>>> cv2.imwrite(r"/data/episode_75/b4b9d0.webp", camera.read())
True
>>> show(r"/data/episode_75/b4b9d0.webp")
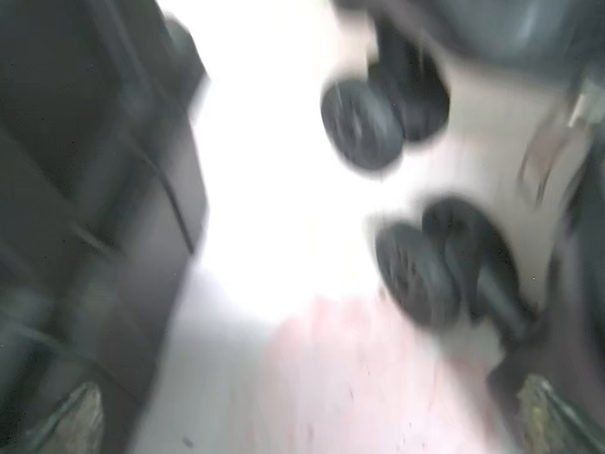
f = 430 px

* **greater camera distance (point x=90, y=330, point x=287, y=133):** Point x=287, y=133.
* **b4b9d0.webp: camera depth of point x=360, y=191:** 263 mm.
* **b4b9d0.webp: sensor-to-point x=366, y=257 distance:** 238 mm.
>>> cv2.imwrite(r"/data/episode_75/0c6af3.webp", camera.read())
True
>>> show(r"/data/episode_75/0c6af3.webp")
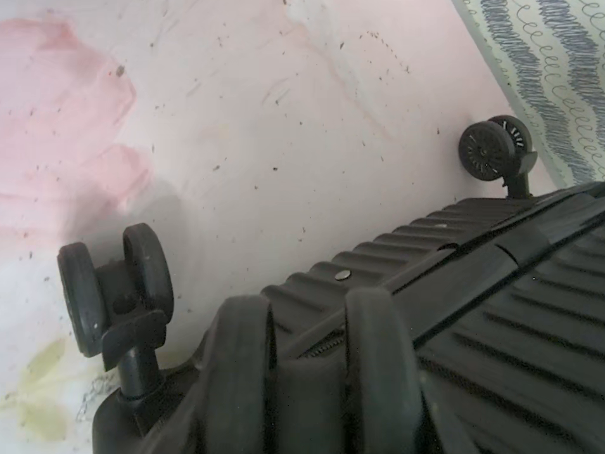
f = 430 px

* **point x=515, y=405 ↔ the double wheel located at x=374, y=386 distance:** 86 mm.
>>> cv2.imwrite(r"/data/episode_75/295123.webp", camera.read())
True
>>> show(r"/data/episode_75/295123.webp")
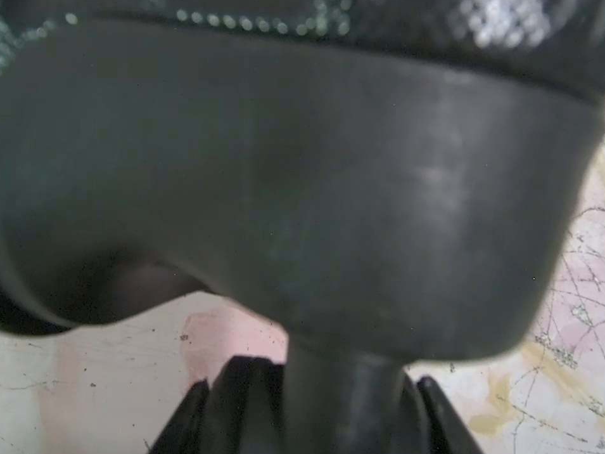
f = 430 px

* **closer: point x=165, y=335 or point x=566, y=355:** Point x=566, y=355.
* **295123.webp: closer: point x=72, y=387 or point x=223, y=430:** Point x=223, y=430.
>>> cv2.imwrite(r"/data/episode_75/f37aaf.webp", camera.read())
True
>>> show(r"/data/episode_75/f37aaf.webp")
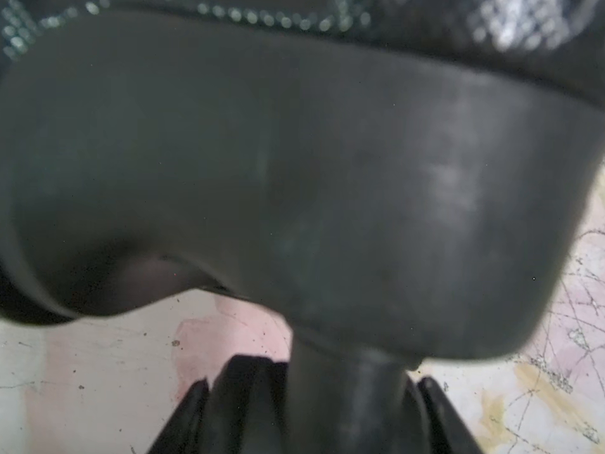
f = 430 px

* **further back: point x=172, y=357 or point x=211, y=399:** Point x=172, y=357.
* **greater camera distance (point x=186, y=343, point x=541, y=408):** Point x=186, y=343.
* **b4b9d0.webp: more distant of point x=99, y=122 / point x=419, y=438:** Point x=419, y=438.
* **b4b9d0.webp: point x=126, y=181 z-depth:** 144 mm.
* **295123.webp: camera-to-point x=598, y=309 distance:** 240 mm.
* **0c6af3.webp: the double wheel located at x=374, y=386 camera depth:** 75 mm.
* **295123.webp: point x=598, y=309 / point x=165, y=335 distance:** 276 mm.
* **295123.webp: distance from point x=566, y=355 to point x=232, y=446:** 240 mm.
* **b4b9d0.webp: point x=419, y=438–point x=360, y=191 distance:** 127 mm.
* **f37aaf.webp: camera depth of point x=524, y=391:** 254 mm.
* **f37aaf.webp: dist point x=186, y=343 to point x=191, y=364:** 14 mm.
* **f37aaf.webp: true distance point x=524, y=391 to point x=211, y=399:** 233 mm.
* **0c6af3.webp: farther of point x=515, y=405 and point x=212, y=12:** Point x=212, y=12.
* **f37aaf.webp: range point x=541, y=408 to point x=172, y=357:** 236 mm.
